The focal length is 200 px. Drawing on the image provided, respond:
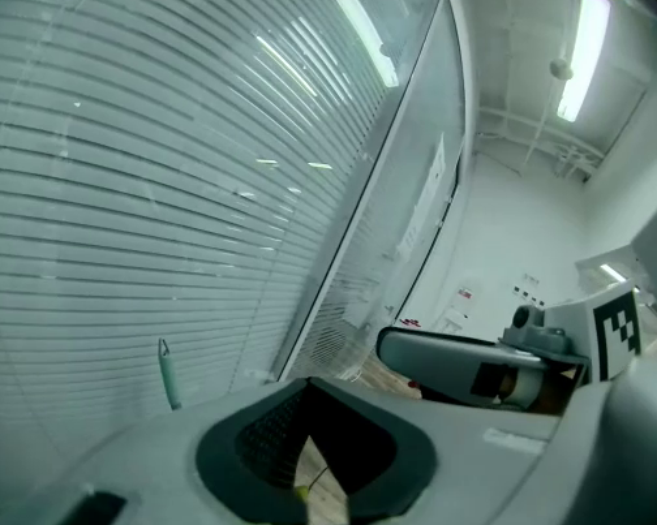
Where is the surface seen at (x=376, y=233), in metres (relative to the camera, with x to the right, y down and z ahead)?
(0.173, -0.105, 0.717)

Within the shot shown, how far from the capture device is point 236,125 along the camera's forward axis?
0.225 metres

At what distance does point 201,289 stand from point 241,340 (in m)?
0.185

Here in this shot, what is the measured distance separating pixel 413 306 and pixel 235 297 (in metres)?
2.643

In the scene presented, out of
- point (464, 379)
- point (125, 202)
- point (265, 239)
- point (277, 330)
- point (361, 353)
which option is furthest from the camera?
point (361, 353)

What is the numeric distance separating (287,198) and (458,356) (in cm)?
34.4

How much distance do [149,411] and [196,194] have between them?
43.2 centimetres

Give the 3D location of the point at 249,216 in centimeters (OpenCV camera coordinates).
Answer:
(-12.7, -7.7, 30.4)

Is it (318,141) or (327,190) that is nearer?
(318,141)

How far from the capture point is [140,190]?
162mm

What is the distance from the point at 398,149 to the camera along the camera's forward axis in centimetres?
60.5

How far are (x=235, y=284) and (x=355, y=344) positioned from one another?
105.8 centimetres

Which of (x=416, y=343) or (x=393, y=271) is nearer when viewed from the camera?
(x=416, y=343)

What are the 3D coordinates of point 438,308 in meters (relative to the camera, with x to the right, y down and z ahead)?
(1.457, 0.569, 2.416)

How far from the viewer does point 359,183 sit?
50.5 cm

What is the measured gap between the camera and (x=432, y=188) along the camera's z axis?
3.542ft

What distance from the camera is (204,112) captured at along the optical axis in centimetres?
18.5

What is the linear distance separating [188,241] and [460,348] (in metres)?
0.314

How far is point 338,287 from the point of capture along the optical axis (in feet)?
2.161

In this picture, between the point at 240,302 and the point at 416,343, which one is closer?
the point at 416,343

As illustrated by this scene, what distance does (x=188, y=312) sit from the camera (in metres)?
0.268

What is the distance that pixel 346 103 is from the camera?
1.203 ft

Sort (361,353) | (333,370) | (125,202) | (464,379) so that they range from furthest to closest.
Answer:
(361,353) > (333,370) > (125,202) > (464,379)
